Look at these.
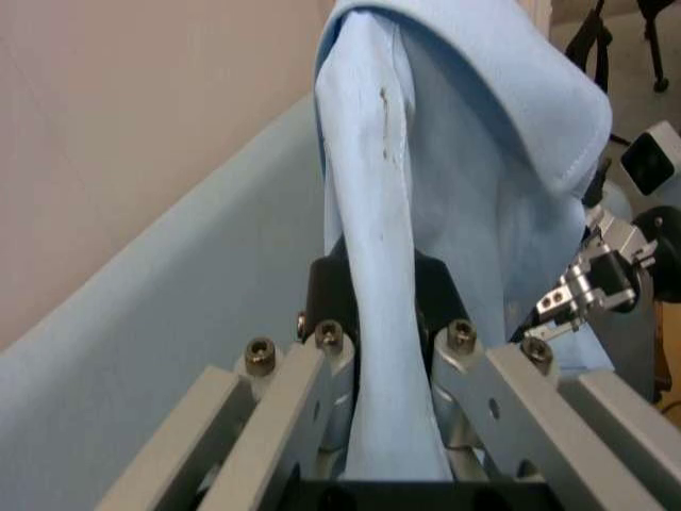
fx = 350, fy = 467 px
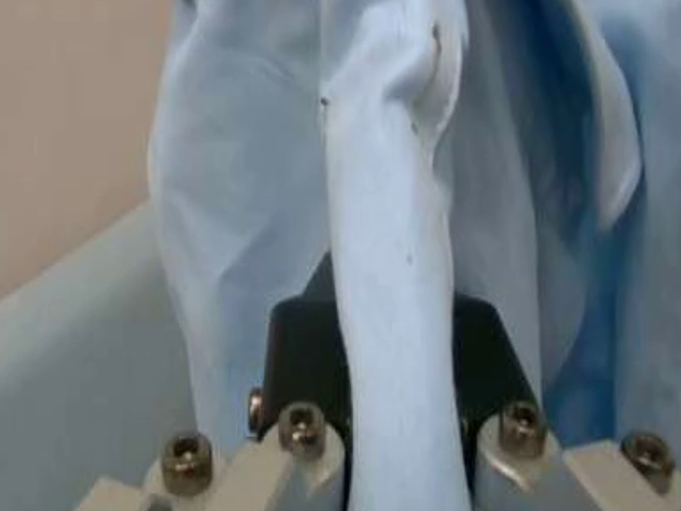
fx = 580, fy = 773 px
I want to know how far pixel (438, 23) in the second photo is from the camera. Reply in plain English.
Pixel (438, 23) in the second photo appears at a camera distance of 13.2 cm.

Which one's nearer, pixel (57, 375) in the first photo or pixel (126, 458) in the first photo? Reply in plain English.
Between pixel (57, 375) in the first photo and pixel (126, 458) in the first photo, the one that comes first in depth is pixel (57, 375) in the first photo.

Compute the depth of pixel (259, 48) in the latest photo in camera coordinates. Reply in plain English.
Looking through the camera, pixel (259, 48) in the latest photo is about 15.0 cm away.

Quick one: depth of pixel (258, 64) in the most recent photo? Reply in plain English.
In camera coordinates, pixel (258, 64) in the most recent photo has a depth of 15.0 cm.

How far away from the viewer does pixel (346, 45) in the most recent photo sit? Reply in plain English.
In camera coordinates, pixel (346, 45) in the most recent photo has a depth of 13.4 cm.

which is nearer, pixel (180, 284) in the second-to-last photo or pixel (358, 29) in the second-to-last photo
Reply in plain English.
Comparing how far pixel (180, 284) in the second-to-last photo and pixel (358, 29) in the second-to-last photo are from the camera, the nearer is pixel (358, 29) in the second-to-last photo.

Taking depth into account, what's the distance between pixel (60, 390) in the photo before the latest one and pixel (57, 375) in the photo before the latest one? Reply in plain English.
Taking depth into account, pixel (60, 390) in the photo before the latest one and pixel (57, 375) in the photo before the latest one are 1.5 cm apart.

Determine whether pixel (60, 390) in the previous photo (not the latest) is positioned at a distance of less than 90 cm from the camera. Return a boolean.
True

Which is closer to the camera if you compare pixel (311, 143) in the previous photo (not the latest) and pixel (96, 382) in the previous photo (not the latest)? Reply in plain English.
Of pixel (311, 143) in the previous photo (not the latest) and pixel (96, 382) in the previous photo (not the latest), the lower depth value goes to pixel (96, 382) in the previous photo (not the latest).

